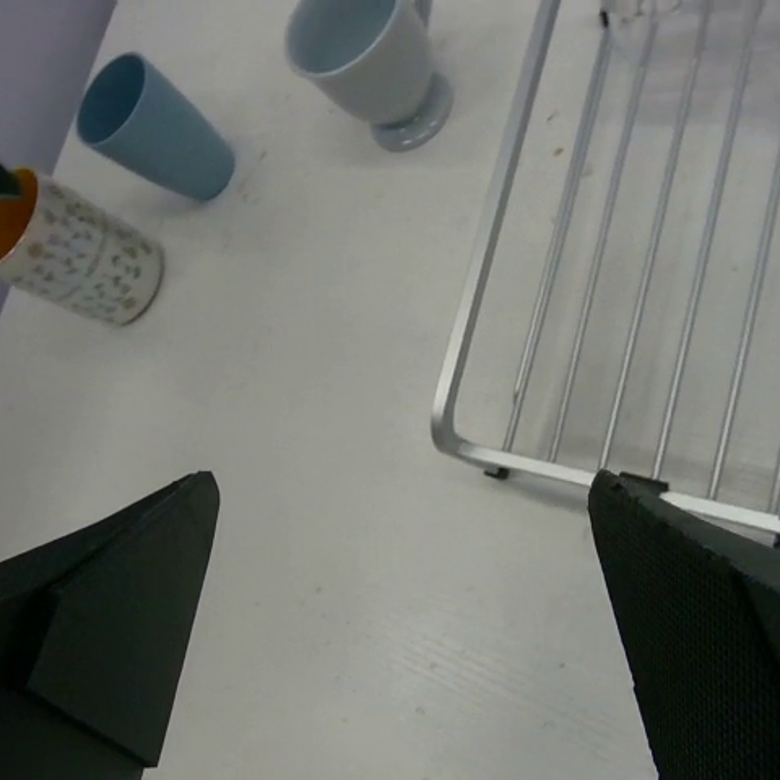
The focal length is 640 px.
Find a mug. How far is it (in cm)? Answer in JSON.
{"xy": [46, 242], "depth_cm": 46.0}
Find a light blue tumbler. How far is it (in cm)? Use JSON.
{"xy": [137, 121], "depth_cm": 44.9}
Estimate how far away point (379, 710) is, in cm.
36.3
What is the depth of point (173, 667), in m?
0.122
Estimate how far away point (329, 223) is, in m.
0.474
